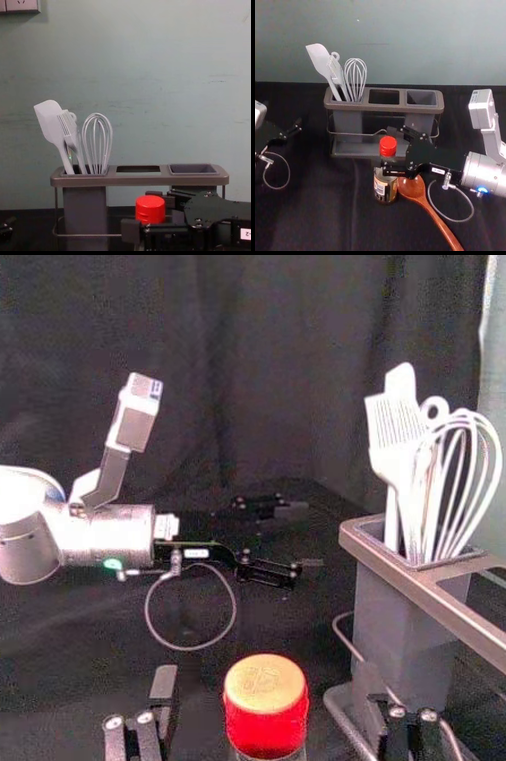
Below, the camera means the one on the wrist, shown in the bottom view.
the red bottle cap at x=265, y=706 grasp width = 3 cm.
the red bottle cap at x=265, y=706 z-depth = 15 cm.
